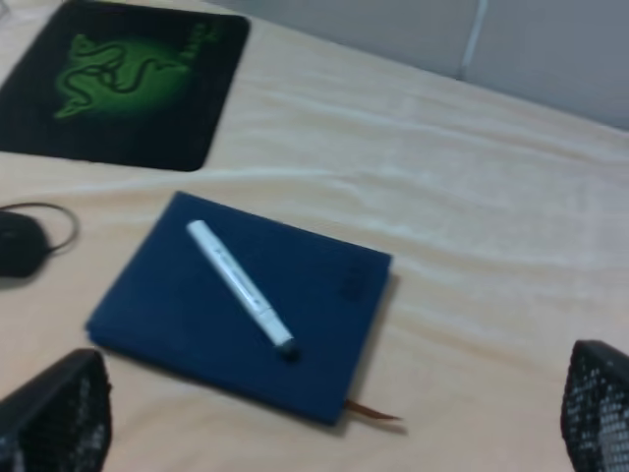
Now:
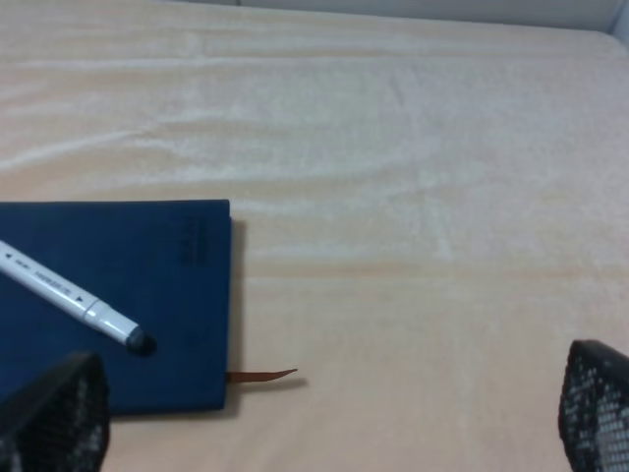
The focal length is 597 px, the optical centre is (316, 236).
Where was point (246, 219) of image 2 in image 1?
[402, 275]
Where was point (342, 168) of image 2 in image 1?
[501, 255]
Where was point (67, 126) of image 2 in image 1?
[287, 155]
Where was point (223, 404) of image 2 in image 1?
[335, 423]
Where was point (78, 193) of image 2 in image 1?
[279, 213]
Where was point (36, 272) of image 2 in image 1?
[233, 271]
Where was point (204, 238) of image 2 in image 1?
[362, 282]
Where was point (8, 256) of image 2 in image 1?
[218, 251]
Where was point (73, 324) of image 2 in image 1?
[246, 322]
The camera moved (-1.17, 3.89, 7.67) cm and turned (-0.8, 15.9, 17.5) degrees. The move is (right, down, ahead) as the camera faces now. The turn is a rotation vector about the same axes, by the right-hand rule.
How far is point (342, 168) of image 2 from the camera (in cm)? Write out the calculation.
Match in image 1: (501, 255)
Lens distortion: small
With the camera's turn undone = (501, 255) rotated by (0.8, -15.9, -17.5) degrees = (328, 217)
Disparity in y = 217 − 168 = 49 px
Pixels from centre = 217 − 236 = -19 px
Depth = (focal length × move down − pixels from centre × move ahead) / disparity = (597 × 3.89 − (-19) × 7.67) / 49 = (2322.33 − (-145.73)) / 49 = 2468.06 / 49 = 50.4 cm
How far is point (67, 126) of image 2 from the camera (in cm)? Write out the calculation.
Match in image 1: (287, 155)
Lens distortion: small
With the camera's turn undone = (287, 155) rotated by (0.8, -15.9, -17.5) degrees = (90, 181)
Disparity in y = 181 − 126 = 55 px
Pixels from centre = 181 − 236 = -55 px
Depth = (focal length × move down − pixels from centre × move ahead) / disparity = (597 × 3.89 − (-55) × 7.67) / 55 = (2322.33 − (-421.85)) / 55 = 2744.18 / 55 = 49.9 cm
